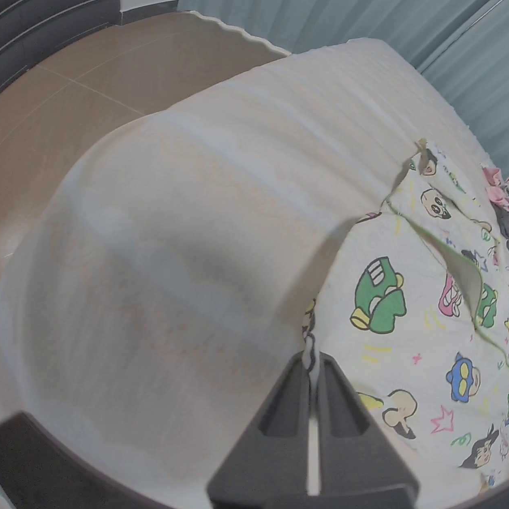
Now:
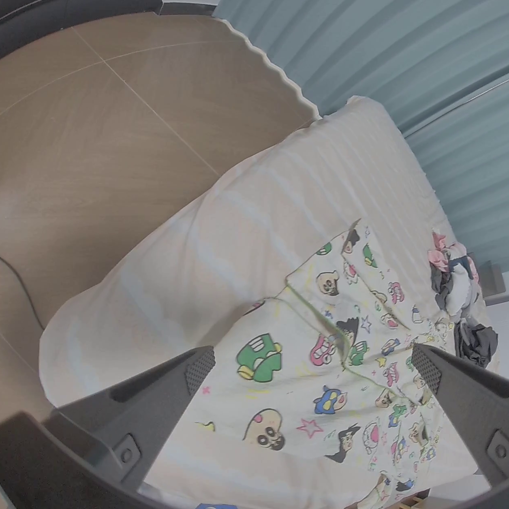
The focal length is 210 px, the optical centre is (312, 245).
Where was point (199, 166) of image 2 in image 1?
hidden
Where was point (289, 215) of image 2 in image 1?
[271, 126]
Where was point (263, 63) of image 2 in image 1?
[243, 38]
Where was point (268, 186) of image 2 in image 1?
[229, 95]
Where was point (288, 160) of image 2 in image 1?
[265, 71]
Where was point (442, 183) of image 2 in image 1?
[473, 118]
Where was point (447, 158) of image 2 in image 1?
[472, 88]
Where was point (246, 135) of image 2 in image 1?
hidden
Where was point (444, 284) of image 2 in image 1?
out of view
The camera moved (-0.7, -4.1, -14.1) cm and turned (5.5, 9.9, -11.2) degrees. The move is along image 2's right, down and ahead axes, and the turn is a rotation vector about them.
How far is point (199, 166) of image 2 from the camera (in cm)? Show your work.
Match in image 1: hidden, so can't triangulate
Estimated depth ≈ 66.1 cm
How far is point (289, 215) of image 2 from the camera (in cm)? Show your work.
Match in image 1: (271, 126)
Lens distortion: too large to triangulate
Estimated depth ≈ 28.7 cm
